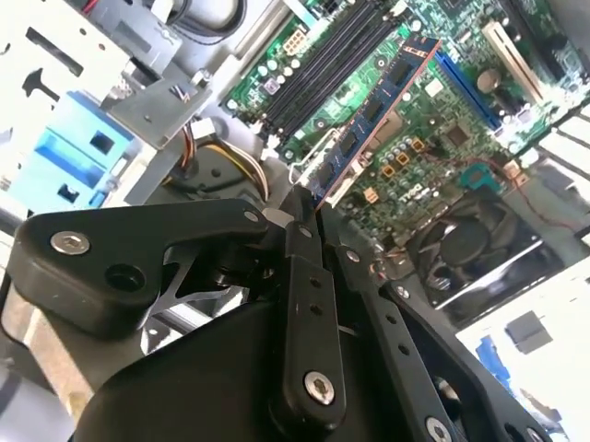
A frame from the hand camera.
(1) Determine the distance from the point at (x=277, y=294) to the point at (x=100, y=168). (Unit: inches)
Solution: about 6.4in
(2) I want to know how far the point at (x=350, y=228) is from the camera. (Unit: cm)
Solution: about 40.9cm
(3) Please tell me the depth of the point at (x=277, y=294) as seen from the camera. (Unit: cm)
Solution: about 9.3cm
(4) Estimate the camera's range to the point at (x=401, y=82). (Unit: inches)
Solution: about 5.3in
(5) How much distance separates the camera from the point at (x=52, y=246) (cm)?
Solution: about 6.7cm
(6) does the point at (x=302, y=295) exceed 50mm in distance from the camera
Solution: yes
